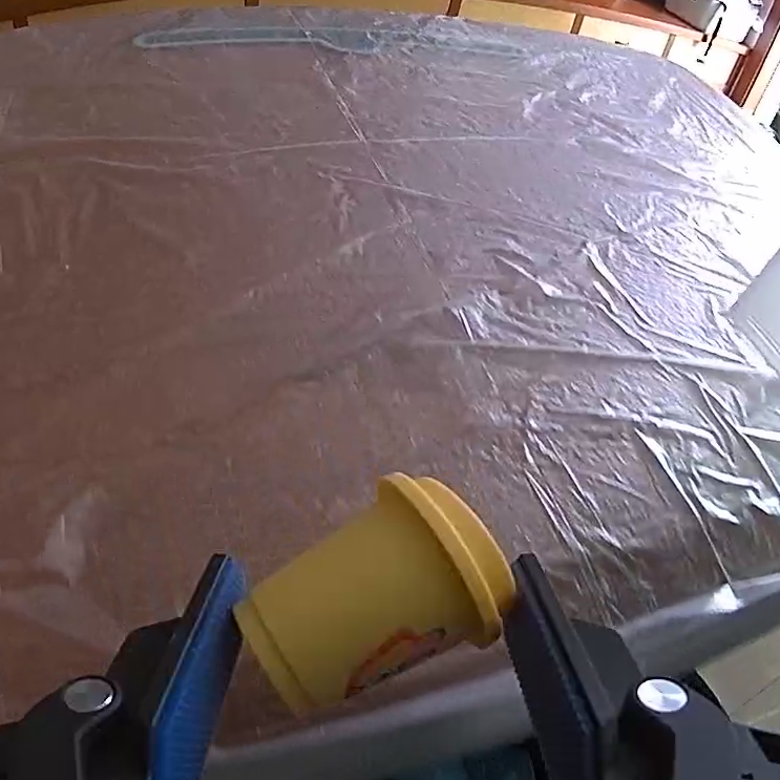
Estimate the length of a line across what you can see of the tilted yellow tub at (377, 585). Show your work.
Physical size ≈ 4.4 cm
Edges: (262, 666), (488, 529)
Apparent size = √((488 − 262)² + (666 − 529)²) = 264 px
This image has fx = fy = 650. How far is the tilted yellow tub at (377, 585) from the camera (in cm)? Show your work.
Distance from the camera = focal length × physical size ÷ apparent size = 650 × 4.4 ÷ 264 = 10.8 cm
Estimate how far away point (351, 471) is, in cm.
17.7
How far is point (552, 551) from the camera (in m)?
0.17
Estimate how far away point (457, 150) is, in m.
0.29
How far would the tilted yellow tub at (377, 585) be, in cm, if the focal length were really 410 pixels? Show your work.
Distance from the camera = focal length × physical size ÷ apparent size = 410 × 4.4 ÷ 264 = 6.8 cm
